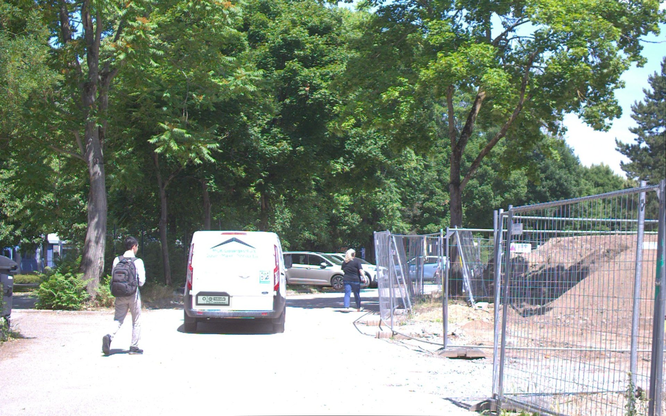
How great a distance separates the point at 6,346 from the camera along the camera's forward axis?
60.5 feet

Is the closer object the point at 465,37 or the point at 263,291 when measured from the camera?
the point at 263,291

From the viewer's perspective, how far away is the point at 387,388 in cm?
1431

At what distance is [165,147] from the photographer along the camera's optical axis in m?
34.8

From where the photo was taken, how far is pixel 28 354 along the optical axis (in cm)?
1750

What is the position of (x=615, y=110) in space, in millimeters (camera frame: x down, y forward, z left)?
(-2074, 26498, -6340)

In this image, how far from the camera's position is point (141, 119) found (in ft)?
107

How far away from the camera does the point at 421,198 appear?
66.4m

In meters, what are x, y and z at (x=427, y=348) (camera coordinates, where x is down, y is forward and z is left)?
(2.43, 20.00, -1.63)

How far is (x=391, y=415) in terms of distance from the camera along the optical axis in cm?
1158

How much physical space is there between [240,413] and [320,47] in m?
29.6

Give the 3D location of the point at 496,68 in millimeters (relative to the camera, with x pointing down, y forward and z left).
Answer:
(-3156, 27904, -3881)

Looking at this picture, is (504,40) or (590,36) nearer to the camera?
(590,36)

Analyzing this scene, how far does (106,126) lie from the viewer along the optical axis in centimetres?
2883

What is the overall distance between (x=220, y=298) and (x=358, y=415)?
10.9 m

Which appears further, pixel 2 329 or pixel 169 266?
pixel 169 266

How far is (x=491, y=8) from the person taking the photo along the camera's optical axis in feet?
91.1

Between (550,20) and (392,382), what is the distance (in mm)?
13732

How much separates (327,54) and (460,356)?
2350 centimetres

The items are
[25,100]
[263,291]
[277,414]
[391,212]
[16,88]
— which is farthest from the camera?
[391,212]

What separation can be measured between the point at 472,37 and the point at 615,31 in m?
3.41

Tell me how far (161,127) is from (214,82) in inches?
191

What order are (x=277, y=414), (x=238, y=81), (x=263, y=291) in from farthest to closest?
(x=238, y=81) > (x=263, y=291) > (x=277, y=414)
